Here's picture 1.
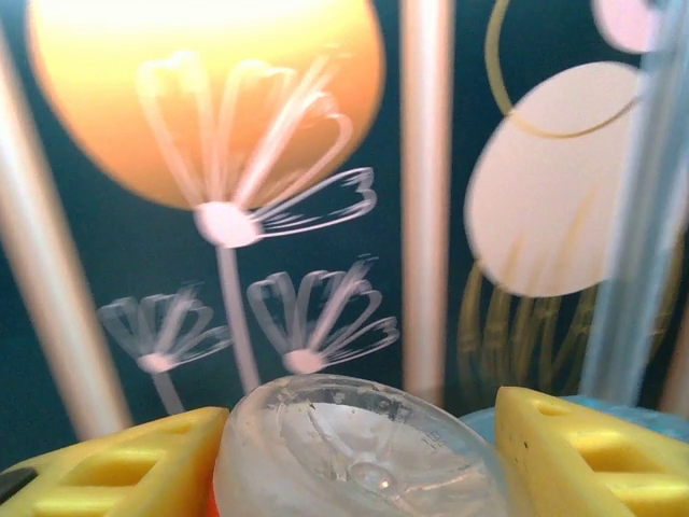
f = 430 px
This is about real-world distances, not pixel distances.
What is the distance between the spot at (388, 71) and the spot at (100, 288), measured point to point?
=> 0.32 m
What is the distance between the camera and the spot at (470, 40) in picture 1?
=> 0.38 m
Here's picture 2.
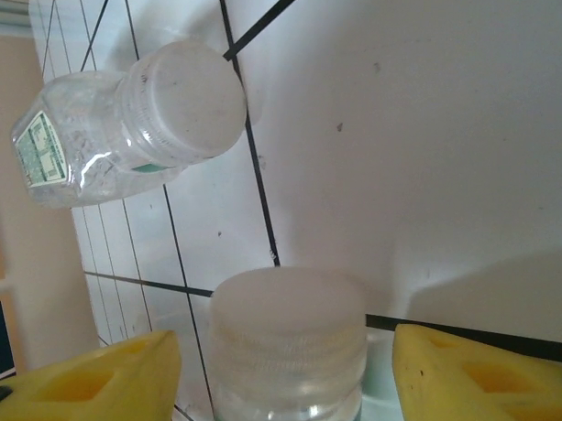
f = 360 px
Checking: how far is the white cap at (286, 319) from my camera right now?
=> 0.09 m
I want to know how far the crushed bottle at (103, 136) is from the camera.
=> 0.14 m
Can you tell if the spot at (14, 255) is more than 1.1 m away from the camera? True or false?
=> false
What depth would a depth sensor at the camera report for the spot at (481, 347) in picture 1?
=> 0.51 m
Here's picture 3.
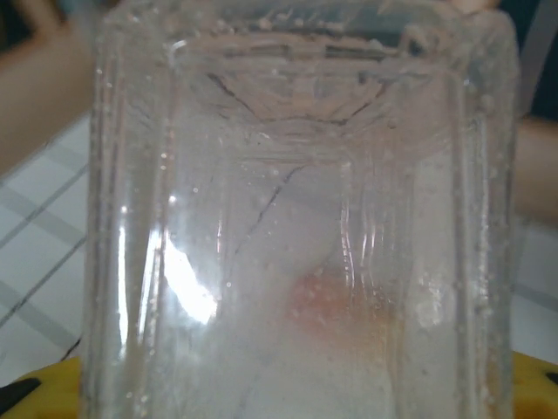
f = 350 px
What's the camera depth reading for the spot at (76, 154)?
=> 0.56 m
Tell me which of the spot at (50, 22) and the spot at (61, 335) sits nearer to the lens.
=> the spot at (61, 335)
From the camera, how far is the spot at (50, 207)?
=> 0.50 m
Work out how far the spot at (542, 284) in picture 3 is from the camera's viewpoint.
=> 0.39 m
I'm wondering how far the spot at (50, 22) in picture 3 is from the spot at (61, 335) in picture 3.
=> 0.52 m
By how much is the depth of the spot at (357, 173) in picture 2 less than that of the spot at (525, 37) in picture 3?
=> 0.23 m
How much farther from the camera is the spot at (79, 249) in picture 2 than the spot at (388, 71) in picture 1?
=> 0.18 m
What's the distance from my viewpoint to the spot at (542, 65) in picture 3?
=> 0.34 m
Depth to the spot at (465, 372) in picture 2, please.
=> 0.07 m
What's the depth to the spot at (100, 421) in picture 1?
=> 0.43 m
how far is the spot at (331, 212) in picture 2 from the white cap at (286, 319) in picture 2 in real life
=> 0.04 m
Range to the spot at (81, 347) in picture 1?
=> 0.40 m
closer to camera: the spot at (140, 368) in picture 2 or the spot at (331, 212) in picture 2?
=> the spot at (140, 368) in picture 2
